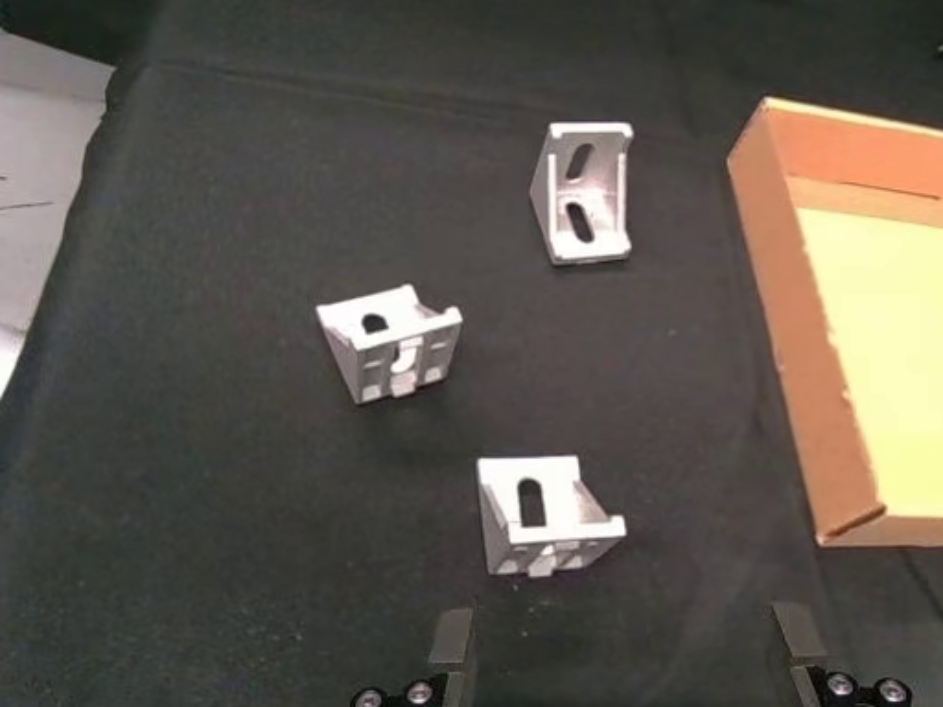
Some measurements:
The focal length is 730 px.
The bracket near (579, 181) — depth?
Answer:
The depth is 12.3 in.
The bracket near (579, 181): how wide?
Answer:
I'd estimate 1.6 in.
